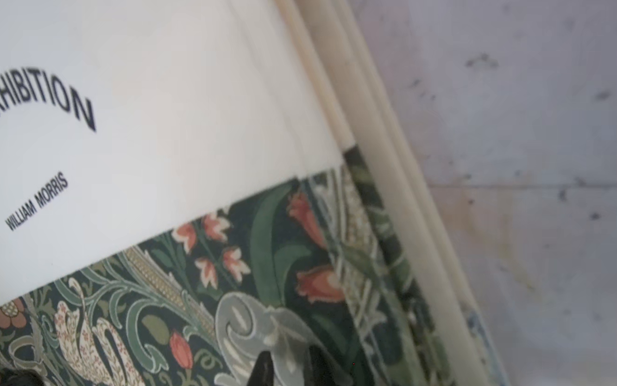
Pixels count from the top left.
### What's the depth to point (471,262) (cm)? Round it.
9 centimeters

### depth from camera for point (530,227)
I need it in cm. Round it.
8 centimeters

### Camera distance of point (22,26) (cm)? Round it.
10 centimeters

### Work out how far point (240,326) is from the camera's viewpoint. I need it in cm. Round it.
11 centimeters

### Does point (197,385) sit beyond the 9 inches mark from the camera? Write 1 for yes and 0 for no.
0

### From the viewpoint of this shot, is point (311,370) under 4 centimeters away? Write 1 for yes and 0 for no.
0

